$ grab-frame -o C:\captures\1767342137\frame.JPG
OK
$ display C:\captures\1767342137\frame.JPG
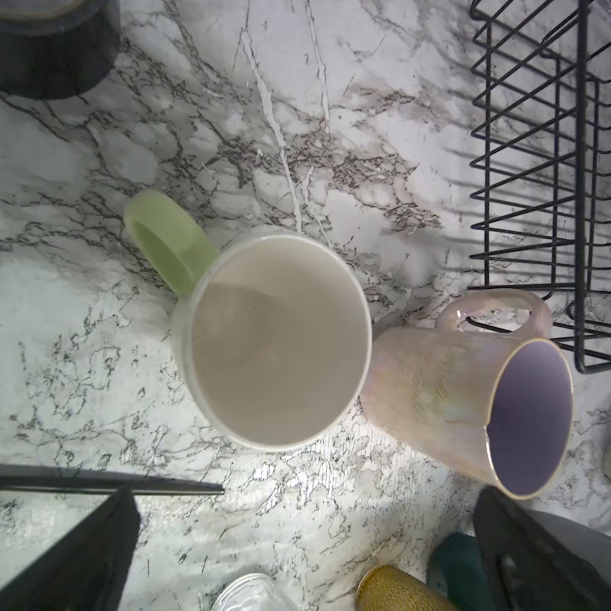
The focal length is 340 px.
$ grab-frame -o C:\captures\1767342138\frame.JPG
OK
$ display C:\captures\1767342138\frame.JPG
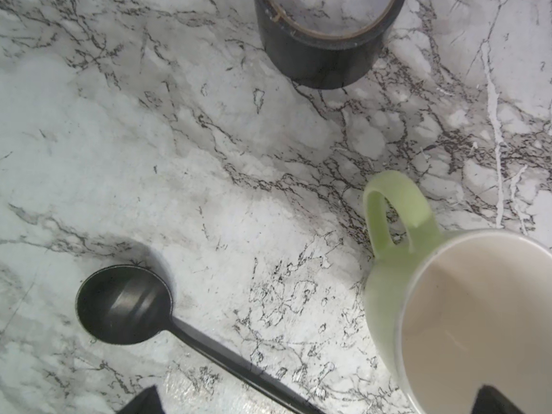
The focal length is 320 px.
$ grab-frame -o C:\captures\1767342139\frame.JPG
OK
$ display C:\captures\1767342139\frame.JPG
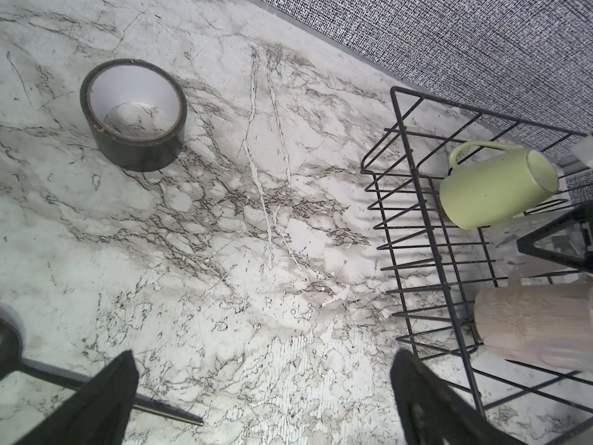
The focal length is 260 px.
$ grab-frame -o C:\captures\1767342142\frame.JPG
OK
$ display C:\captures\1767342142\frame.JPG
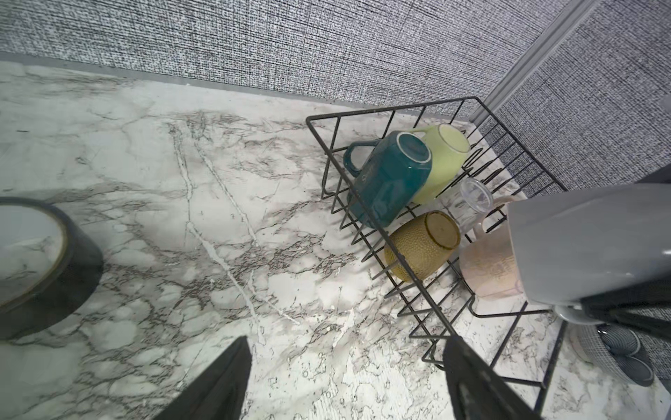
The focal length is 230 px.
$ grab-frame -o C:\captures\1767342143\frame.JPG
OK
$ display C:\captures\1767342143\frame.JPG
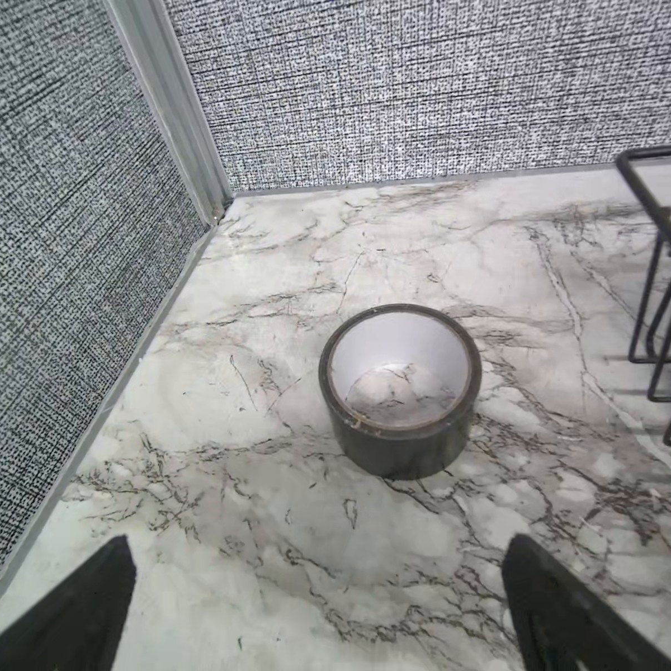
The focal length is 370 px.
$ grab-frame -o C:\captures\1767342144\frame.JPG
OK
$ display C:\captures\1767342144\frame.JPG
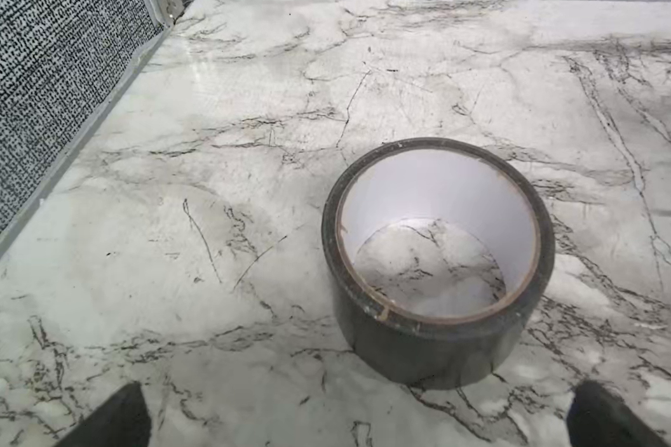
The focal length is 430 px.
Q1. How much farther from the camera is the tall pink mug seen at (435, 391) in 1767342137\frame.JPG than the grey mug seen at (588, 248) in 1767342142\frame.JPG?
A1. 5.5 cm

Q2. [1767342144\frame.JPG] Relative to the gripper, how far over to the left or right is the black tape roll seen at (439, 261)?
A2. 4.6 cm to the right

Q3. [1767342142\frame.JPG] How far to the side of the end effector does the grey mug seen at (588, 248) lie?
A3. 15.9 cm to the right

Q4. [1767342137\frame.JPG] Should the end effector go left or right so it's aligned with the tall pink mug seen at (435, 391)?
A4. right

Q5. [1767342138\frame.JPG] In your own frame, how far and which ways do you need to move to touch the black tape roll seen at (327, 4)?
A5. 1.2 cm to the right, then 11.7 cm up, then 21.3 cm forward

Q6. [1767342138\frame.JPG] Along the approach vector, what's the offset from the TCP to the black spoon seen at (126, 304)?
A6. around 9.3 cm

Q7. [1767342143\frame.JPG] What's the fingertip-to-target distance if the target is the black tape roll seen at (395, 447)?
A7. around 11.4 cm

